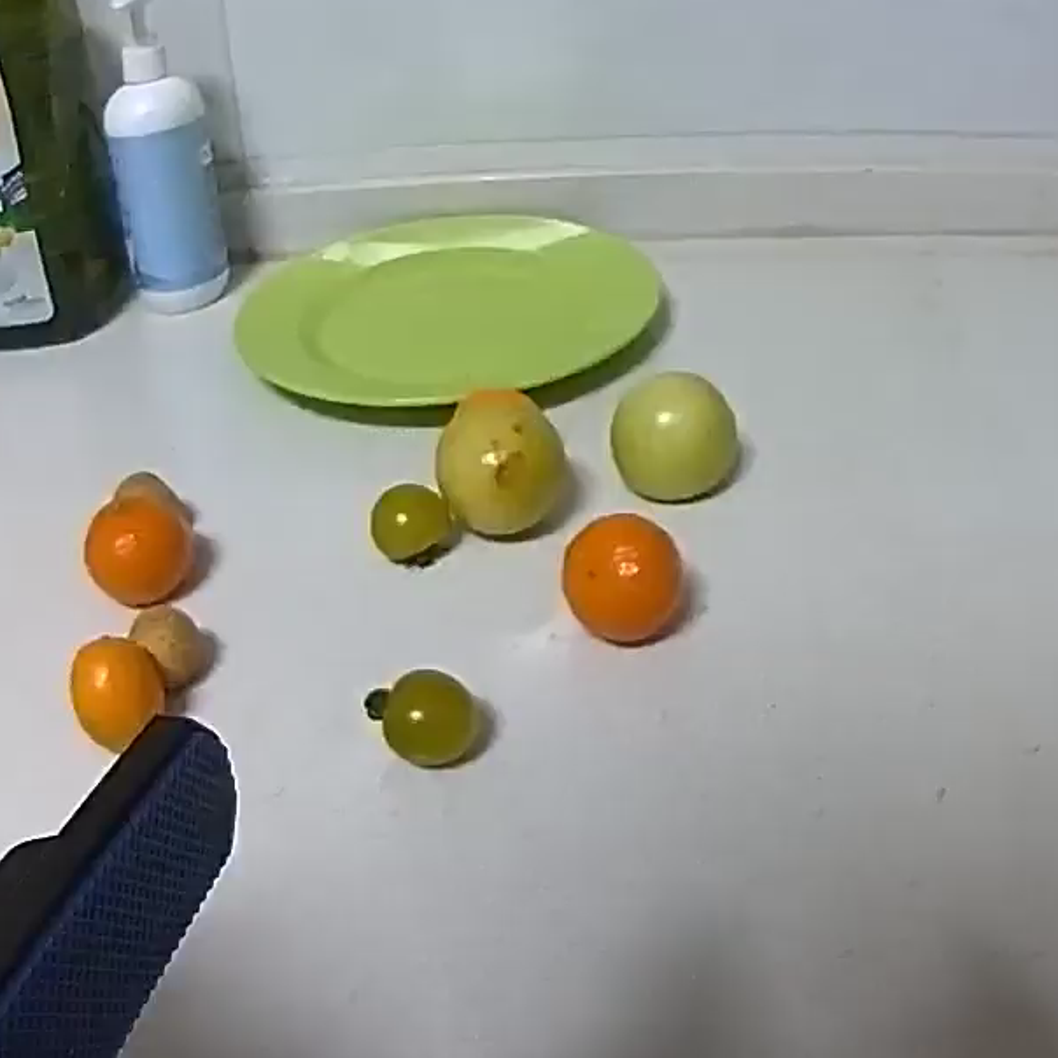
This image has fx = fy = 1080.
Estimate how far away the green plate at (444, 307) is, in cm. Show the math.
Physical size ≈ 22.2 cm
Edges: (236, 350), (654, 269)
Apparent size = sqrt((654 - 236)^2 + (350 - 269)^2) = 426 px
Distance = focal length * physical size / apparent size = 1080 * 22.2 / 426 = 56.3 cm
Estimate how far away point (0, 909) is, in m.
0.069
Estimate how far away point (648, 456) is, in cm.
41.0
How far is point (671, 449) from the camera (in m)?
0.408
